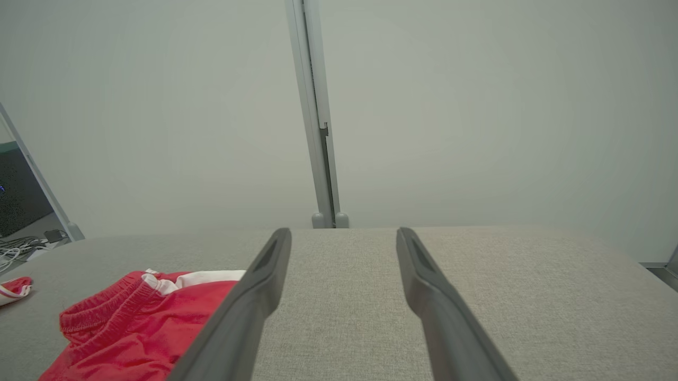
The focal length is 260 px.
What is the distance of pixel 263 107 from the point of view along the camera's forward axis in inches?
26.68

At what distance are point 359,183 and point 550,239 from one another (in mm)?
459

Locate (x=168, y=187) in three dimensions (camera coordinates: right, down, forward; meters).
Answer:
(-0.549, -0.081, 0.837)

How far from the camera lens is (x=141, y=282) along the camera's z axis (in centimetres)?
27.9

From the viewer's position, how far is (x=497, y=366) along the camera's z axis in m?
0.055

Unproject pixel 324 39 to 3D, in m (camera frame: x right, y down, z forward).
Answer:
(-0.031, -0.394, 0.585)

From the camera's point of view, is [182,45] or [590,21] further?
[182,45]

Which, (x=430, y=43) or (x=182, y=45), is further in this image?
(x=182, y=45)

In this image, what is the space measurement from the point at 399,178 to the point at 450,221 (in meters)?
0.200

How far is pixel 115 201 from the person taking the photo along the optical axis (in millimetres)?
892

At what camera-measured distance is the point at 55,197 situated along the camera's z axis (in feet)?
3.015

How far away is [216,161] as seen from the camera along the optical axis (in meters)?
0.769

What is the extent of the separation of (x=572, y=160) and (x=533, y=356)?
628mm

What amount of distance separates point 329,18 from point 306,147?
0.977 ft

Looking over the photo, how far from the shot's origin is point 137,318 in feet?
0.849

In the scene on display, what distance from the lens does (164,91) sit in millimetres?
691

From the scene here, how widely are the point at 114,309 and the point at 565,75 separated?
869 mm

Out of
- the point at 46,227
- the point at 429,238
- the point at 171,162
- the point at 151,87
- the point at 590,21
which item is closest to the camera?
the point at 429,238

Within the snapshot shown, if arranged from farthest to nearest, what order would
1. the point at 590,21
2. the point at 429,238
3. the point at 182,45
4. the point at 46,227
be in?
the point at 46,227 → the point at 182,45 → the point at 590,21 → the point at 429,238

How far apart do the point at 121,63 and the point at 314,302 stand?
83.0cm

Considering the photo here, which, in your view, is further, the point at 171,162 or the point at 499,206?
the point at 171,162

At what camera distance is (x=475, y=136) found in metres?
0.635

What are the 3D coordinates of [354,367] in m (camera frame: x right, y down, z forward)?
(0.014, 0.135, 0.225)
